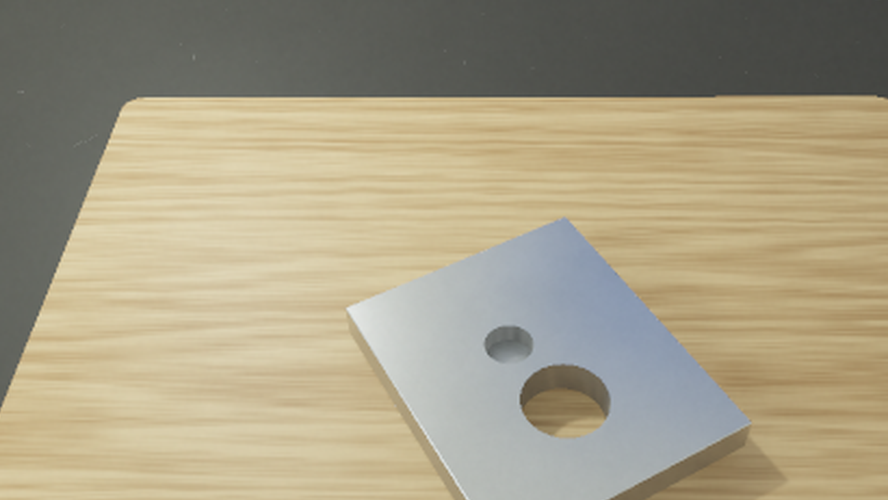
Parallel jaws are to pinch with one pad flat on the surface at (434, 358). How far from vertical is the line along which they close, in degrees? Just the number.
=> 0
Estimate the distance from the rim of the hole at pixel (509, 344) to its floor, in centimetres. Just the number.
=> 1.1
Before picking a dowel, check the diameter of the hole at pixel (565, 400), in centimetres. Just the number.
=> 4.0
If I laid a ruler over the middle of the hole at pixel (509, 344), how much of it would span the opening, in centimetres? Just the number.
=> 2.3
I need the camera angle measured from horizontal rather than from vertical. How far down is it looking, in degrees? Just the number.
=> 46
